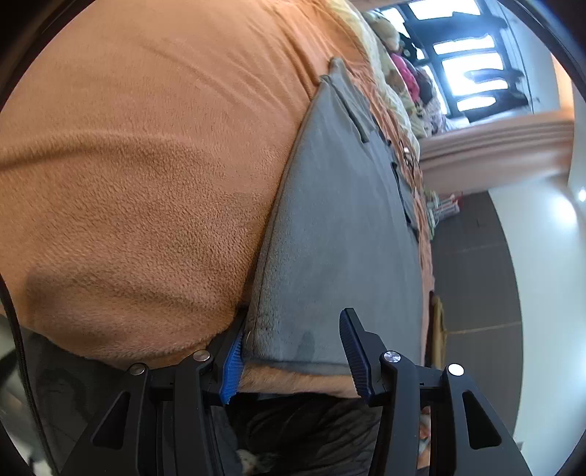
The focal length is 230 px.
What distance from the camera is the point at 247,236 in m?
0.13

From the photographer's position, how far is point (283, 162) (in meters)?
0.17

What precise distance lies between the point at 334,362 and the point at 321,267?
7.4 cm

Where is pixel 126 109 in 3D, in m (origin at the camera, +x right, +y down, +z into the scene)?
(-0.082, -0.070, 0.070)

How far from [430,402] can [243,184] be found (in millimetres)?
146

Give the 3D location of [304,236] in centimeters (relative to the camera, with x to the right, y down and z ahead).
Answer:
(0.7, -1.1, 15.1)

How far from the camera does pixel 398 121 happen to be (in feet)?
3.02

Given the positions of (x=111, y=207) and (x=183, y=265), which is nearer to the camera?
(x=111, y=207)

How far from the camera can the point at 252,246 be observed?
0.420ft

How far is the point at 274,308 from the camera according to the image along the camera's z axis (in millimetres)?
112

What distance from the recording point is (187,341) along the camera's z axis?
8.8 centimetres

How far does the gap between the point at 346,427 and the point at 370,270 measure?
1.022 feet

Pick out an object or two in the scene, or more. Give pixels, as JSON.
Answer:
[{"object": "grey shirt", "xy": [341, 227]}]

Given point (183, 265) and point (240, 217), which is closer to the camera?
point (183, 265)

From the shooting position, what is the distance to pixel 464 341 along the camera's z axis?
48.84 inches

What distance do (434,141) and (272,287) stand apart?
6.541 ft

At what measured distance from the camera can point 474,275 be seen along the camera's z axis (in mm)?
1433

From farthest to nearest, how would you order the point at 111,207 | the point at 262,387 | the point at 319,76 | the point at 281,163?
the point at 319,76 > the point at 281,163 > the point at 262,387 > the point at 111,207
